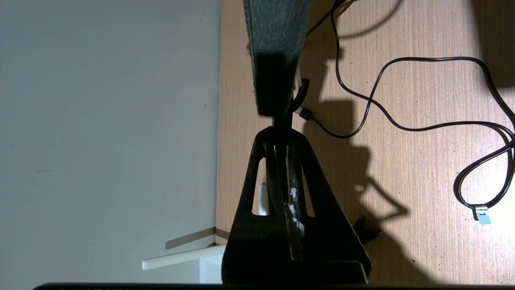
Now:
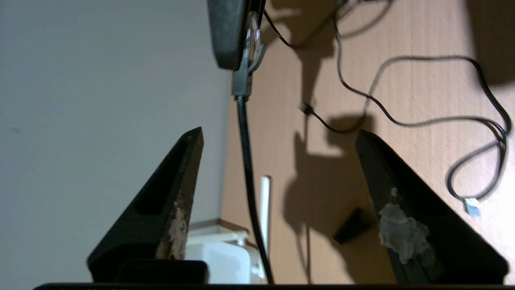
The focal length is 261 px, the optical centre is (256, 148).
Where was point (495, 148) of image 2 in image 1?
[505, 153]
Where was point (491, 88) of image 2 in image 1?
[500, 90]
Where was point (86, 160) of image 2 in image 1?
[71, 177]
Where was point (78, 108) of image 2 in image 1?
[59, 121]
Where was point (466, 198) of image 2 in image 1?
[477, 206]
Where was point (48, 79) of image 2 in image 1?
[22, 91]
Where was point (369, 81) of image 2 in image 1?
[371, 83]
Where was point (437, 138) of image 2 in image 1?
[443, 143]
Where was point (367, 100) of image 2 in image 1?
[369, 104]
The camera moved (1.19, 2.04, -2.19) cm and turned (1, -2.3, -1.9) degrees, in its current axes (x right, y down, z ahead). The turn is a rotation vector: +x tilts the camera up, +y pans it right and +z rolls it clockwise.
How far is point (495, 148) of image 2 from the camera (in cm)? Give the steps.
Match in image 1: (505, 153)
Lens distortion: too large to triangulate
Depth ≈ 29.4 cm
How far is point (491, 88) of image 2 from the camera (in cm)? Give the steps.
Match in image 1: (500, 90)
Lens distortion: too large to triangulate
Depth ≈ 30.2 cm
